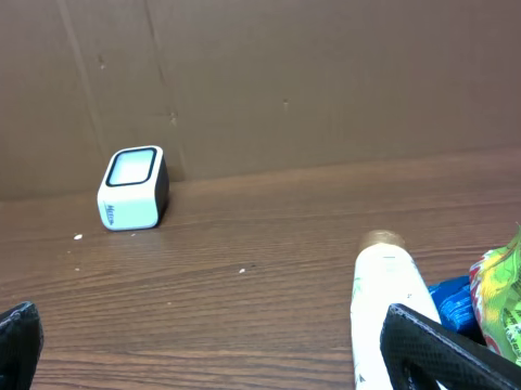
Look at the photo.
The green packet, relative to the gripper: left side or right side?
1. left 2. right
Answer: 2. right
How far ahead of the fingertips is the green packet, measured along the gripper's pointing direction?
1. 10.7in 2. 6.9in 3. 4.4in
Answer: 3. 4.4in
